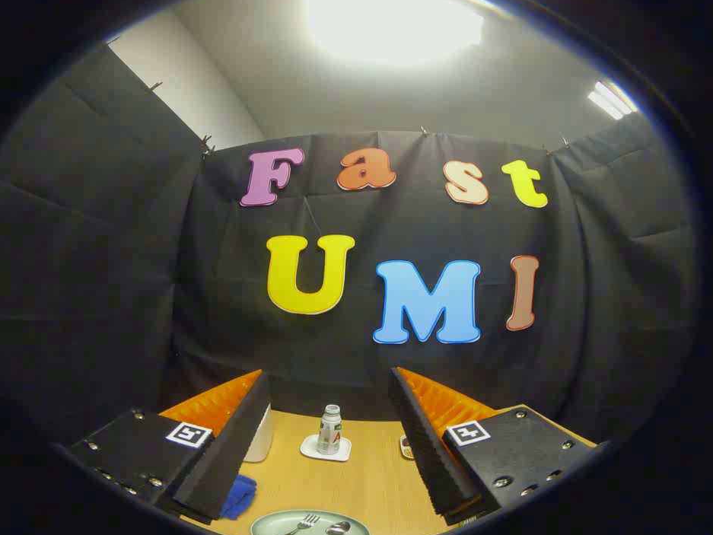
Question: Straight-line distance, the surface at (292, 320) to the surface at (418, 206), in metres? Round it. Answer in a sentence.
Answer: The surface at (292, 320) and the surface at (418, 206) are 0.59 metres apart.

Question: Say the depth of the surface at (189, 273). Report lengths in metres. Round it. Answer in a sentence.
Answer: The z-distance from the camera to the surface at (189, 273) is 0.78 metres.

Question: Could you check which is nearer to the camera, the surface at (427, 168) or the surface at (486, 345)? Answer in a sentence.
Answer: Of the surface at (427, 168) and the surface at (486, 345), the lower depth value goes to the surface at (486, 345).

Question: how about the surface at (418, 206), is it farther than 2 metres from the camera
Answer: no

Question: Is the surface at (292, 320) more than 0.3 metres from where the picture was taken?
Answer: yes

Question: how much further back is the surface at (463, 119) compared to the surface at (479, 241)
Report lengths in metres. Round it. Answer in a sentence.
Answer: Subtracting the depth of the surface at (479, 241) from that of the surface at (463, 119) gives 1.04 metres.

